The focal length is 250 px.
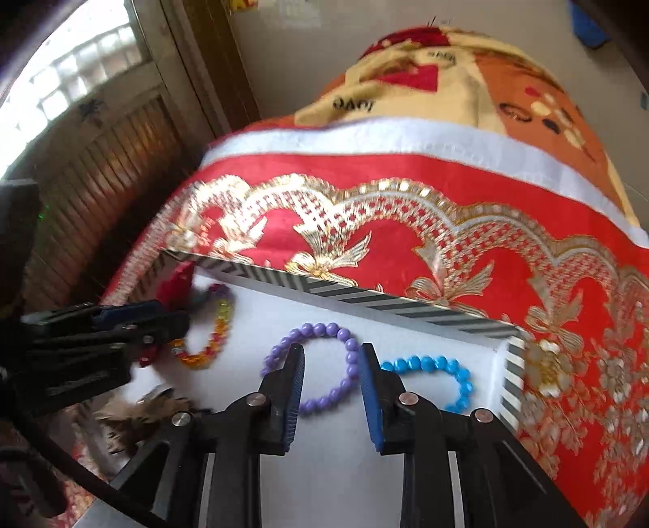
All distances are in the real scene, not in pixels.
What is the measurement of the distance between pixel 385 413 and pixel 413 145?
0.767 feet

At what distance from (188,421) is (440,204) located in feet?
0.727

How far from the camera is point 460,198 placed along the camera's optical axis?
186 millimetres

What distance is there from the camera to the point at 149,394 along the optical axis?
0.141 m

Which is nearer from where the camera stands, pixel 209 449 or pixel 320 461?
pixel 209 449

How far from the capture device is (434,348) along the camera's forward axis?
0.156 meters

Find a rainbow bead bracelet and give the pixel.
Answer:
(221, 325)

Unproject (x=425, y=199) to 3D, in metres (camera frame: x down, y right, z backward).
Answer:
(-0.076, 0.085, -0.194)

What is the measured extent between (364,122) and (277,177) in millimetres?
118

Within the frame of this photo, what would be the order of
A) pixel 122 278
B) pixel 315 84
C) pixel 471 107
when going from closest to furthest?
pixel 471 107, pixel 122 278, pixel 315 84

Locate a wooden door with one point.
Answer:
[101,170]

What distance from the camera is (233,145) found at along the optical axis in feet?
0.980

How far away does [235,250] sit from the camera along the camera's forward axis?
249 mm

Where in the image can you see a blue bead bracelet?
[450,371]

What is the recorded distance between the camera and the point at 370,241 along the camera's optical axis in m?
0.204

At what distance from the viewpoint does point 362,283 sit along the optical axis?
20.3 cm

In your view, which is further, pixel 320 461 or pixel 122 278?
pixel 122 278

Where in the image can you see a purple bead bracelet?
[349,357]

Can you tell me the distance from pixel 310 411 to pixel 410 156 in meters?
0.232

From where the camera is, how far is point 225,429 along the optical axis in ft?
0.205

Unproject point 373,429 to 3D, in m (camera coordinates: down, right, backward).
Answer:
(0.048, 0.016, -0.076)
